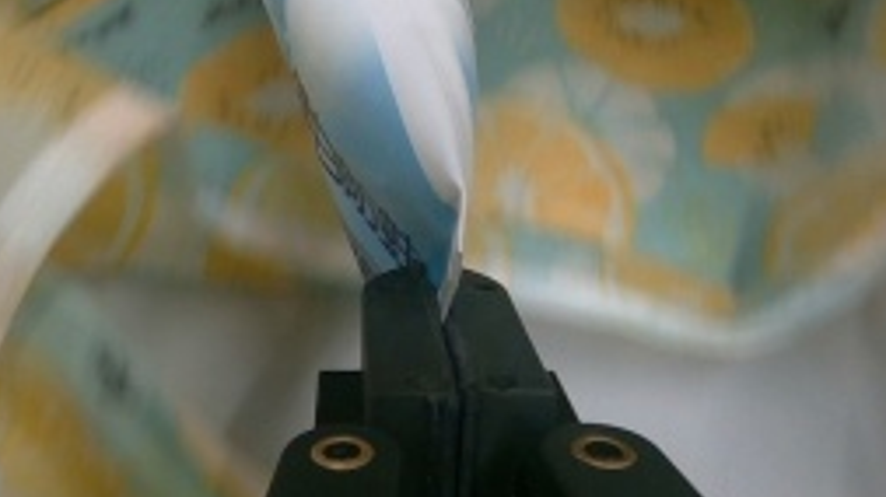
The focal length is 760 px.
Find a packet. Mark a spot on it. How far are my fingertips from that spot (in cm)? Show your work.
Where the fingertips would meet: at (422, 330), depth ≈ 11.4 cm
Packet: at (369, 54), depth ≈ 9.5 cm
Forward = object depth − fingertip depth = 9.5 − 11.4 = -1.9 cm
Right of the fingertips ≈ -0.8 cm
Down from the fingertips ≈ -3.6 cm
Total distance = √(forward² + right² + down²) = √((-1.9)² + (-0.8)² + (-3.6)²) = 4.1 cm
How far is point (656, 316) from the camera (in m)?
0.152
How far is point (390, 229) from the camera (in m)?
0.103
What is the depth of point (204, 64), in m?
0.172
